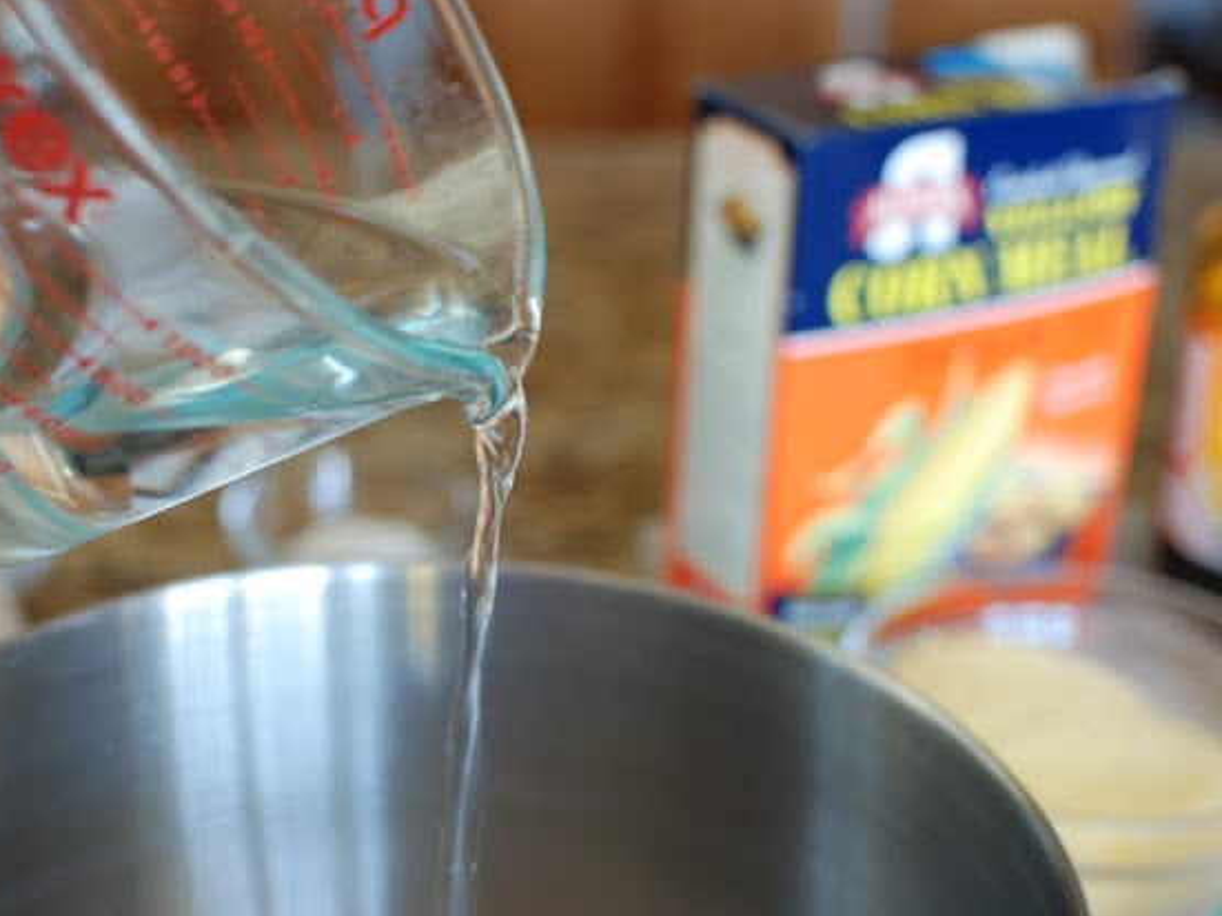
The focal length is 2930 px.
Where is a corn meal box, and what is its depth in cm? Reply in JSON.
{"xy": [910, 336], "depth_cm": 91.1}
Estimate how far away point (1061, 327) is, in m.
0.941
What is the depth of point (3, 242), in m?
0.640
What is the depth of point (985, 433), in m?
0.944
